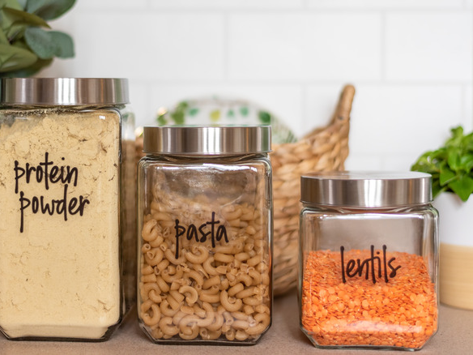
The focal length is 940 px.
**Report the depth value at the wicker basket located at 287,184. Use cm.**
About 94.9 cm.

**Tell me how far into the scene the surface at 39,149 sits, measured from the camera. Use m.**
Looks like 0.852 m.

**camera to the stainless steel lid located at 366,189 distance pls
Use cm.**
It's about 83.0 cm away.

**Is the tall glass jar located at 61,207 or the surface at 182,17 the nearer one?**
The tall glass jar located at 61,207, it seems.

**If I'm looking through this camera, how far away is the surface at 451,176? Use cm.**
I'd estimate 96.5 cm.

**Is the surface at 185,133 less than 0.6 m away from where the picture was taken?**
No

